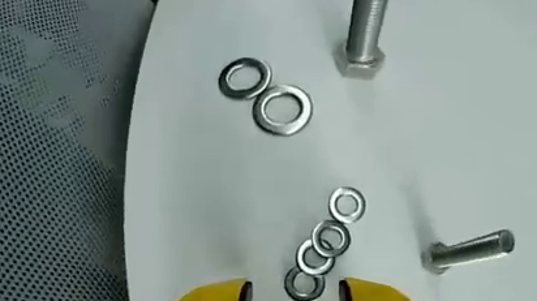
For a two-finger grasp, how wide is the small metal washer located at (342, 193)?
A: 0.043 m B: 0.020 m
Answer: B
